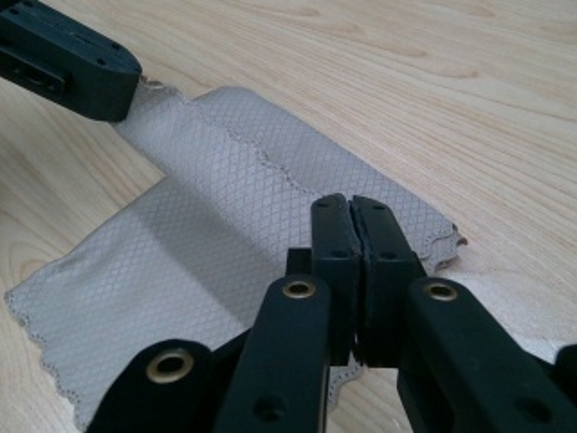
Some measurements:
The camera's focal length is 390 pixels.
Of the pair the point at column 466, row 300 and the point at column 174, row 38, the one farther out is the point at column 174, row 38.
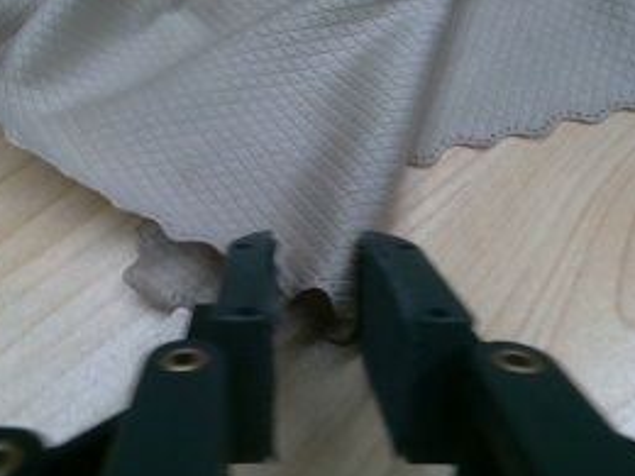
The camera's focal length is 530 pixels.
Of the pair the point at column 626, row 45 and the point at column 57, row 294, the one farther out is the point at column 626, row 45.
